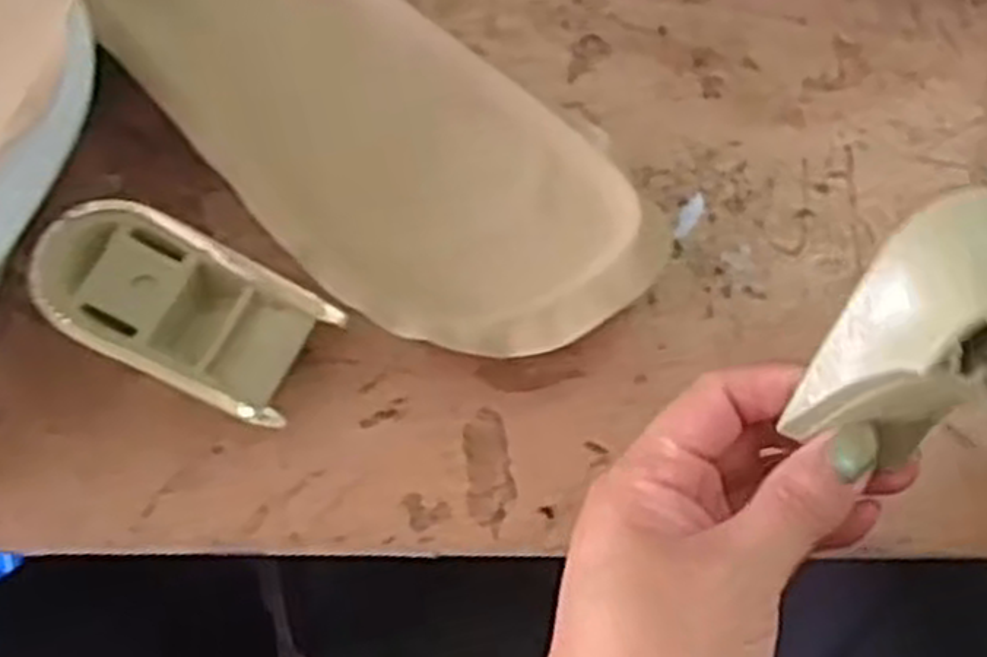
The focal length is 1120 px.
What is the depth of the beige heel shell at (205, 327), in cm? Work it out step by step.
Opposite edges: (39, 235), (293, 369)
Real size ≈ 9.6 cm
Size in pixels = √((293 − 39)² + (369 − 235)²) = 287 px
Distance from the camera = focal length × real size / size in pixels = 1120 × 9.6 / 287 = 37.5 cm
